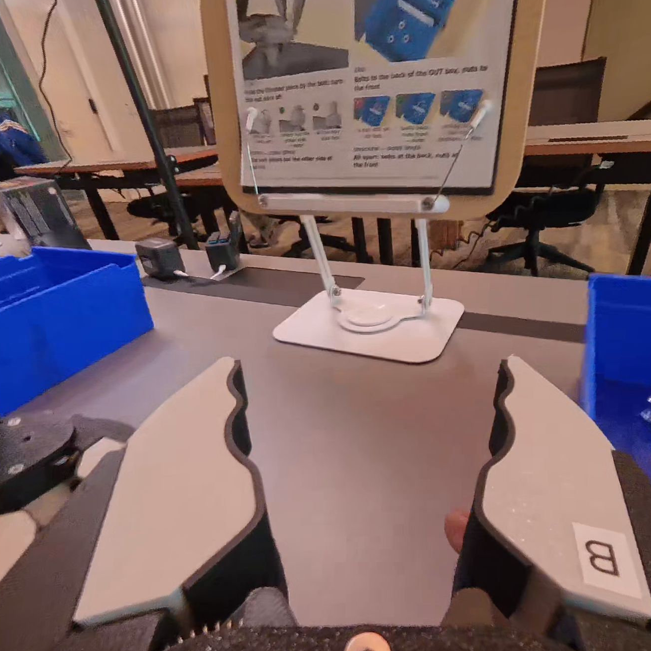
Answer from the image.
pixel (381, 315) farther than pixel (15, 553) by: 355 mm
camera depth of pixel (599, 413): 321 mm
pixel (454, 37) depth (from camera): 365 mm
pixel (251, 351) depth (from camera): 516 mm
